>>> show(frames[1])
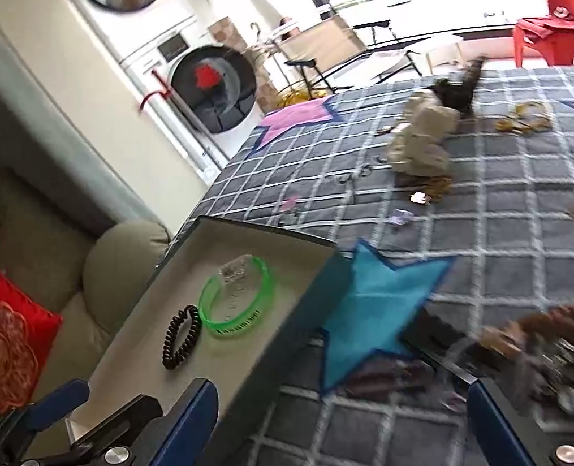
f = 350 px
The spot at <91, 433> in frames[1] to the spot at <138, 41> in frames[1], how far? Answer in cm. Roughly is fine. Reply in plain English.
About 178 cm.
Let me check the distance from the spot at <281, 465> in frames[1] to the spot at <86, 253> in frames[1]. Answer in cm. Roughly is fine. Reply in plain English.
The distance is about 110 cm.
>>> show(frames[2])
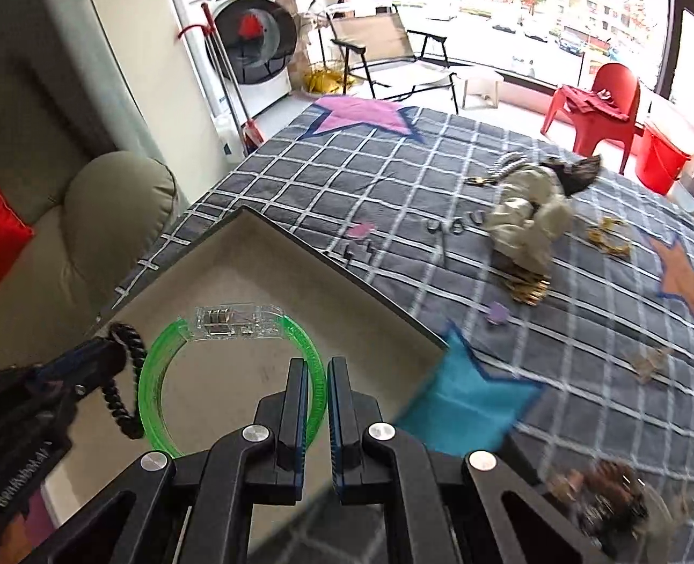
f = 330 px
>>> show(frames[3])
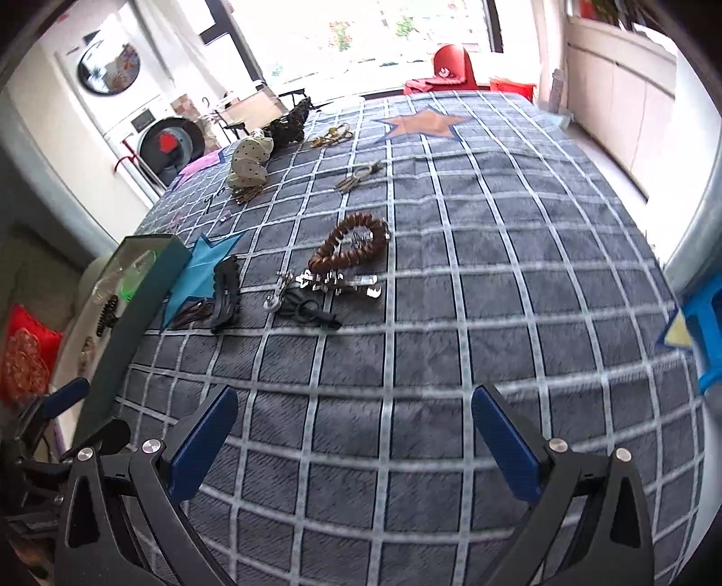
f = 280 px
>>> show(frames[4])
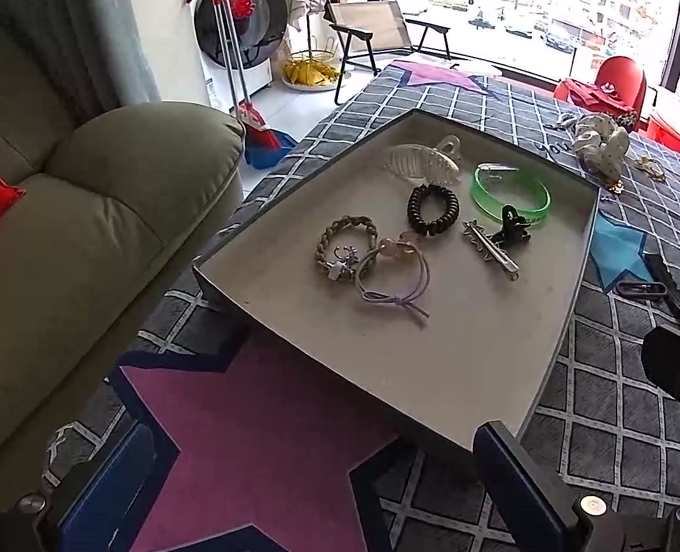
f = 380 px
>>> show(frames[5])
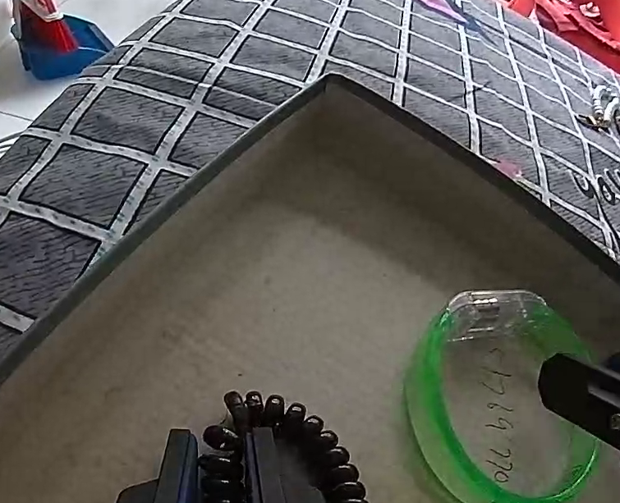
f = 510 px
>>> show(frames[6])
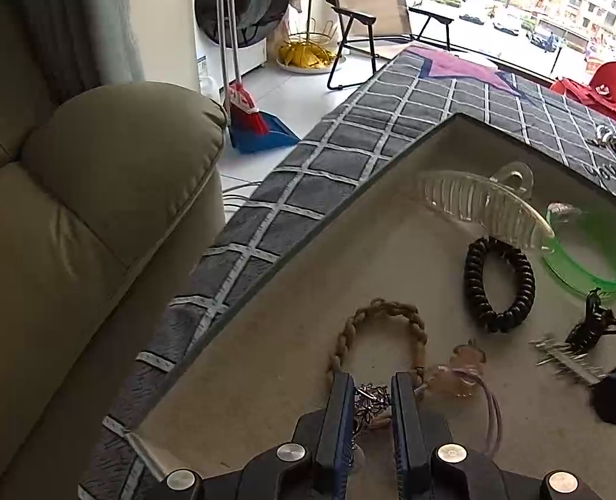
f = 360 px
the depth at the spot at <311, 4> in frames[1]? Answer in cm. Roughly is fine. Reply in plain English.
183 cm.
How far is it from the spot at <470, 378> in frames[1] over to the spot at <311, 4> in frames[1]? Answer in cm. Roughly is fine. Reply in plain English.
About 226 cm, straight-line.
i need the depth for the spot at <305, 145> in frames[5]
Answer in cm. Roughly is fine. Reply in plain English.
The camera is 18 cm from the spot at <305, 145> in frames[5].
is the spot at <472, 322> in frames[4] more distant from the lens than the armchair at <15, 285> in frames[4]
nope
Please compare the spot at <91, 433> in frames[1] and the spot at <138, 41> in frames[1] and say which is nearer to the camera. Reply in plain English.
Looks like the spot at <91, 433> in frames[1].
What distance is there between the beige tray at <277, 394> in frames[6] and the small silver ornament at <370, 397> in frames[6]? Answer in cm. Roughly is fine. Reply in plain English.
Approximately 4 cm.
